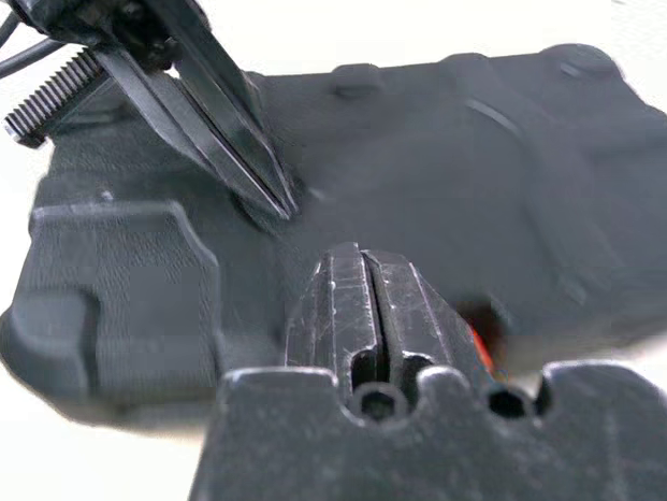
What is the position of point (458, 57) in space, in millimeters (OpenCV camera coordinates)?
(64, -99, 216)

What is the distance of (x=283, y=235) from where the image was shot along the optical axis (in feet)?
0.47

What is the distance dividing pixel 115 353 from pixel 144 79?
3.21 inches

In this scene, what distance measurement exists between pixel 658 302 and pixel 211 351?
15.0 centimetres

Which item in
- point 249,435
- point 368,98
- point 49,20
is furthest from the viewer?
point 368,98

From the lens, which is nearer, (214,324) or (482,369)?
(482,369)

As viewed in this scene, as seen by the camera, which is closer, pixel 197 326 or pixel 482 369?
pixel 482 369

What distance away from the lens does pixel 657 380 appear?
15.4 centimetres

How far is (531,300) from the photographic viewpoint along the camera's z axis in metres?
0.14

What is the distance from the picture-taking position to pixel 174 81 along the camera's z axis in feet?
0.42

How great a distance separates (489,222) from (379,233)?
4.2 centimetres

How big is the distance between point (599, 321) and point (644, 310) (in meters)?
0.02

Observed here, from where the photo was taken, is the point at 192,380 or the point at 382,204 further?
the point at 382,204

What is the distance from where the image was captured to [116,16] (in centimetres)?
12.1

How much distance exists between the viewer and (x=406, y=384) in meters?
0.06

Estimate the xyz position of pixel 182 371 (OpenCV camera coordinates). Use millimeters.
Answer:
(-43, 34, 121)

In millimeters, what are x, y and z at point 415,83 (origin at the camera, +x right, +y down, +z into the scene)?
(39, -81, 204)

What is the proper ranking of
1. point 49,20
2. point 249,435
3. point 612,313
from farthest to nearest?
point 612,313 > point 49,20 > point 249,435

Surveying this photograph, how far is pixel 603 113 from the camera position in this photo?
0.637 feet

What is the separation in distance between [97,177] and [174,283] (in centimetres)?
5.2

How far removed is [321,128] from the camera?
0.602ft

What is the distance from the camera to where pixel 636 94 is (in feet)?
0.64
